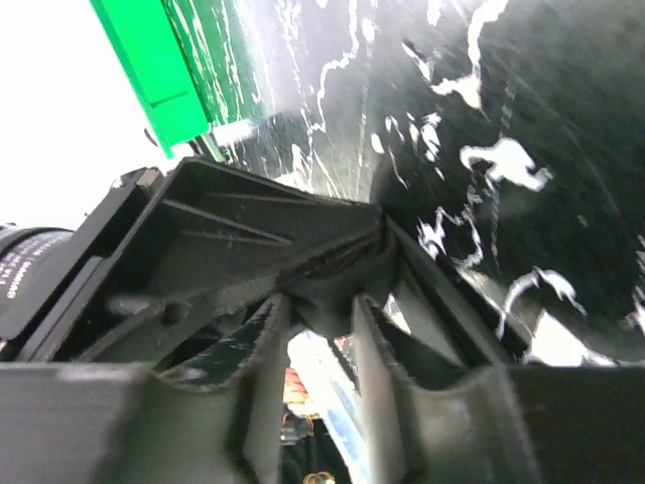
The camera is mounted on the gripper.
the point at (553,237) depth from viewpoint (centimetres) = 8.4
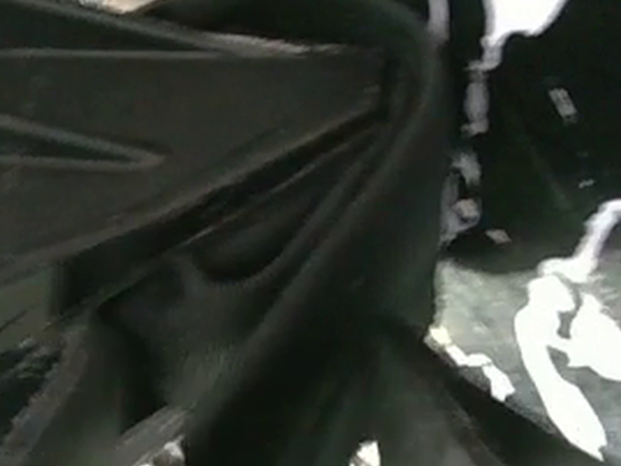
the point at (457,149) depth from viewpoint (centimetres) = 14.3
